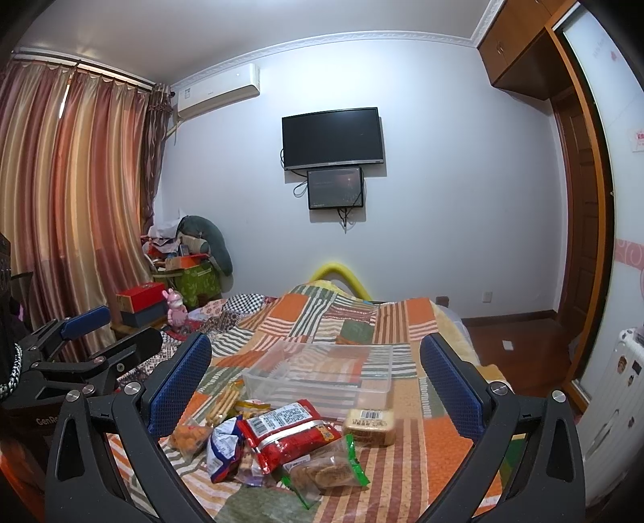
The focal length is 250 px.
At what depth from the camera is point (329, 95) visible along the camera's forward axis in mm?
1591

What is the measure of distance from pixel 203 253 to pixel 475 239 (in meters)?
2.124

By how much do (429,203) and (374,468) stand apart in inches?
68.10

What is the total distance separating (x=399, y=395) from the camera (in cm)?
40.5

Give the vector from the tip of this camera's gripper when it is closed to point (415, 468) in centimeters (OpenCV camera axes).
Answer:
(12.6, 21.7, 8.9)

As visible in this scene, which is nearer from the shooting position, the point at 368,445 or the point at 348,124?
the point at 368,445

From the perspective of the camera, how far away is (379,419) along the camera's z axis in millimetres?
304

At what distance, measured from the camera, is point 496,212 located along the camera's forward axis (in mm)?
1501

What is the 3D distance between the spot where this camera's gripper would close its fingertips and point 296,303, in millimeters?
909

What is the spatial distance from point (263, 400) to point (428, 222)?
164.5cm

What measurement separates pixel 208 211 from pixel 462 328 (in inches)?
80.24

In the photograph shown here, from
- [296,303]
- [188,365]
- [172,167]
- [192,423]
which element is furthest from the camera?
[172,167]

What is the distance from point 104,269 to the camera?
1.362 metres

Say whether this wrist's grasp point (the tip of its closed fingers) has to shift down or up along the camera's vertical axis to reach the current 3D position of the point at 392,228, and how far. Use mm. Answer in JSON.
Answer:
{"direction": "up", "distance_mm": 314}

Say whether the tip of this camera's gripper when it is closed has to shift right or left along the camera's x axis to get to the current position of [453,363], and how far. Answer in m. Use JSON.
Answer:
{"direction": "right", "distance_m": 0.057}

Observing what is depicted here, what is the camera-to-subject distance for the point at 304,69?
1571 millimetres

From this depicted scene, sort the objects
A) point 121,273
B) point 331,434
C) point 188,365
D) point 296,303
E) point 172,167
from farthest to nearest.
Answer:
point 172,167, point 121,273, point 296,303, point 331,434, point 188,365

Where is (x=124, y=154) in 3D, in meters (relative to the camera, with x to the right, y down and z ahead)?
(-1.605, -0.949, 1.476)

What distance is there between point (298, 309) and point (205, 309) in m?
0.705

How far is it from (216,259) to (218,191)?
0.583 m

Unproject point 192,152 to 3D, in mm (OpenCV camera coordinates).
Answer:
(-1133, -1064, 1929)

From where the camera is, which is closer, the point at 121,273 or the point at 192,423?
the point at 192,423

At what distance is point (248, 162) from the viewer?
72.50 inches

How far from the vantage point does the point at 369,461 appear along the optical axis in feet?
0.819

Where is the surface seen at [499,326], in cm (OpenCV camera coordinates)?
(153.1, 49.3, 161.1)

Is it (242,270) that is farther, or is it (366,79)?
(242,270)

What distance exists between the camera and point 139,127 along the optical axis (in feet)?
5.272
